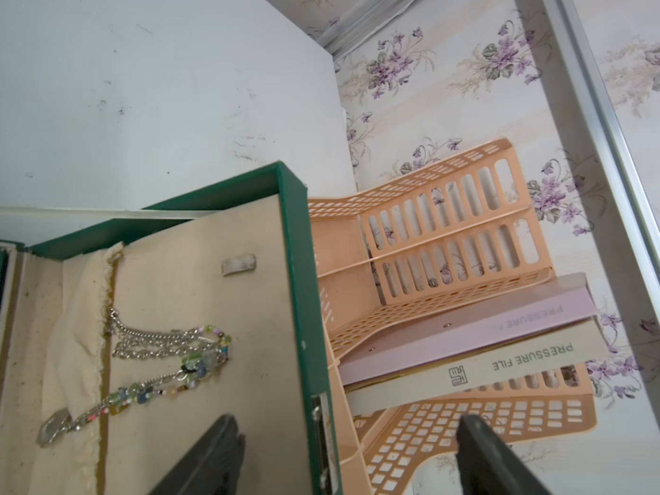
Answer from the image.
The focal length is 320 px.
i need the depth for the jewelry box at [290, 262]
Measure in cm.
14.2 cm.

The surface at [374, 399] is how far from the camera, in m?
It's 0.295 m away.

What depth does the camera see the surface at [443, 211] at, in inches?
The surface at [443, 211] sits about 19.5 in away.

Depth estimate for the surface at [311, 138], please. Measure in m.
It's roughly 0.547 m from the lens.

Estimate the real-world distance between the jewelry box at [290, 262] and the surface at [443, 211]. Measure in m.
They're about 0.410 m apart.

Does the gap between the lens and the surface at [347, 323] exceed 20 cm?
Yep

